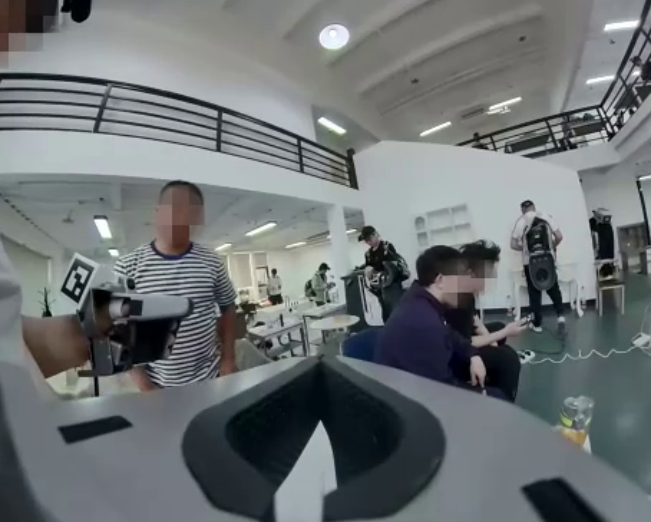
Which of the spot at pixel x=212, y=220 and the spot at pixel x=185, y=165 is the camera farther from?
The spot at pixel x=212, y=220
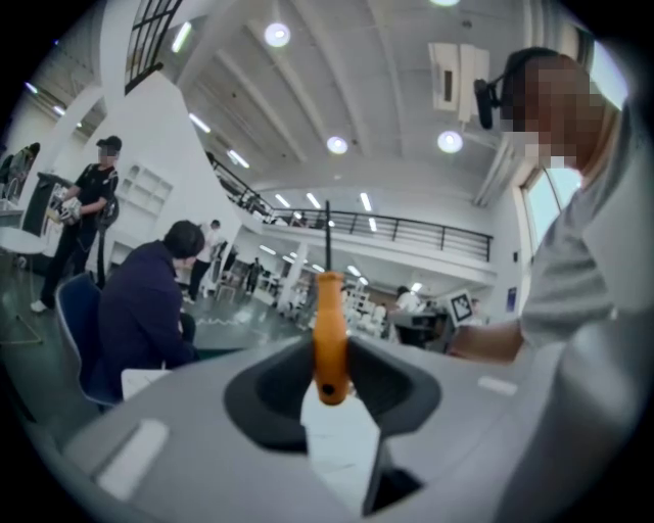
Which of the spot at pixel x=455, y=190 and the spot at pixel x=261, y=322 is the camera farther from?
The spot at pixel x=455, y=190
